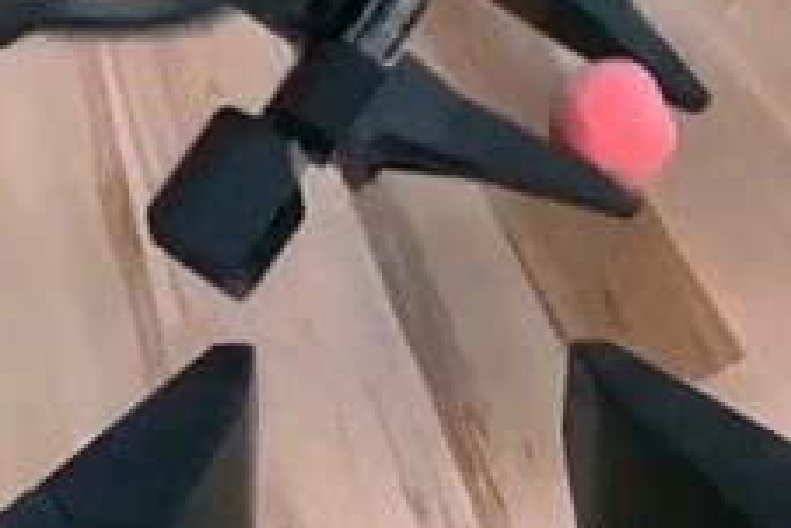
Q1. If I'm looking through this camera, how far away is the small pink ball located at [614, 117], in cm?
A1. 28.1

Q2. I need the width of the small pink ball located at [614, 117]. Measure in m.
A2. 0.031

